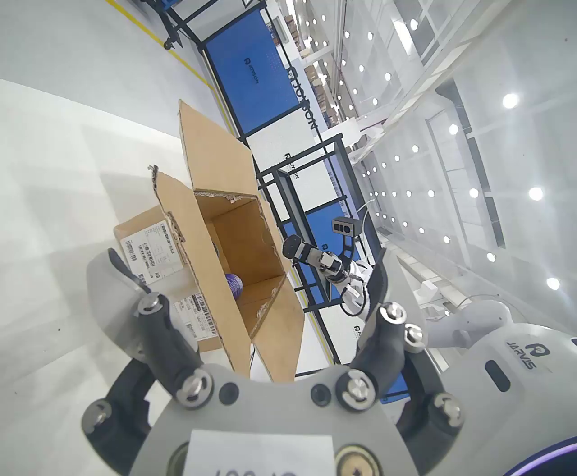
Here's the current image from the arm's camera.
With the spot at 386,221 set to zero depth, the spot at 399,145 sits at -100cm.
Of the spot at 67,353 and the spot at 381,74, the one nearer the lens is the spot at 67,353.
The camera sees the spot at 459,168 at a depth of 420cm.
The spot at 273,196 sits 335cm from the camera.
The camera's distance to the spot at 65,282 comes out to 25cm.
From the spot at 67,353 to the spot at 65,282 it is 8cm.
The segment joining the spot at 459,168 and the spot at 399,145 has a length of 160cm.
